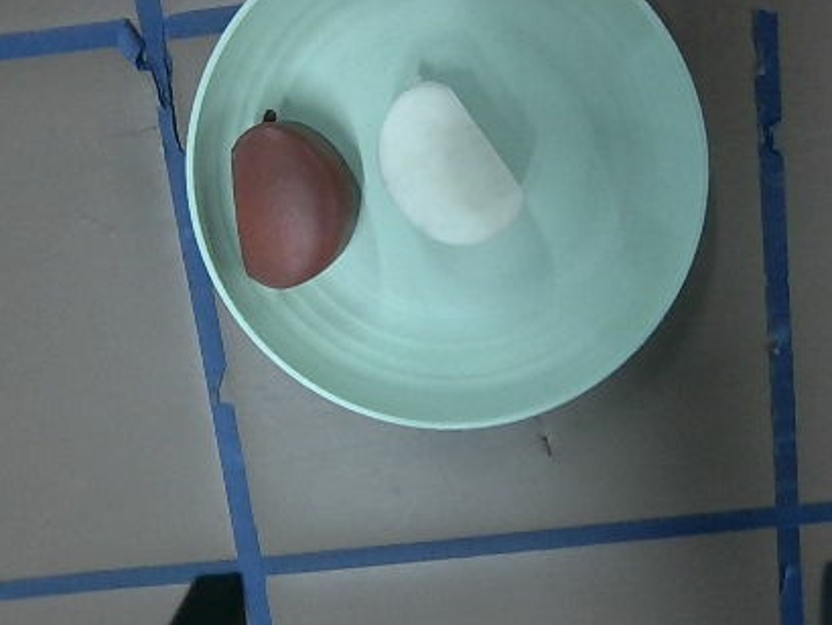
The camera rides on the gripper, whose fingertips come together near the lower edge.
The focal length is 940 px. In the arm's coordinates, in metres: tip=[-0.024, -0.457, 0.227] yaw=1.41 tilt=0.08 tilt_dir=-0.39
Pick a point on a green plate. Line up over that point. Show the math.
Green plate: pixel (419, 333)
Spot straight below the gripper: (497, 287)
Gap right in the image ~ -0.033 m
Gap up in the image ~ -0.020 m
Image right, in the arm's axes = (cos(yaw), sin(yaw)) = (cos(1.41), sin(1.41)) = (0.160, 0.987)
Image up, in the arm's axes = (-sin(yaw), cos(yaw)) = (-0.987, 0.160)
Move = gap right * image right + gap up * image up = -0.033 * (0.160, 0.987) + (-0.020) * (-0.987, 0.160) = (0.014, -0.036) m
Target = tip + move = (-0.024, -0.457) + (0.014, -0.036) = (-0.010, -0.493) m
Distance to move = sqrt(0.014**2 + (-0.036)**2) = 0.039 m
Lined up before moving (within 0.02 m)? 0.039 >= 0.02, so no
